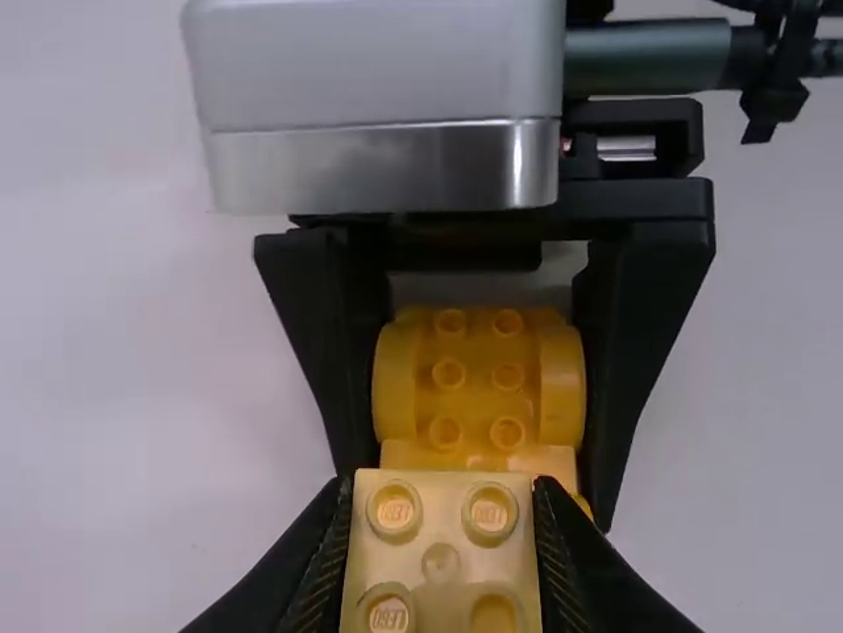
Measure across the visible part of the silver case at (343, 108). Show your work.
Real span ≈ 4.4 cm
Edges: (196, 108), (561, 108)
Span in pixels = 561 - 196 = 365 px
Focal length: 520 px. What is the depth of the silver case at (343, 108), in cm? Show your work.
Depth = focal length · real span / span in pixels = 520 · 4.4 / 365 = 6.3 cm
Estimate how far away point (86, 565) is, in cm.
14.9
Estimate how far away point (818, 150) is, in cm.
20.3
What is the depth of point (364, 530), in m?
0.087
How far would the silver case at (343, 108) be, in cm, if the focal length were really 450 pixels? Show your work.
Depth = focal length · real span / span in pixels = 450 · 4.4 / 365 = 5.4 cm
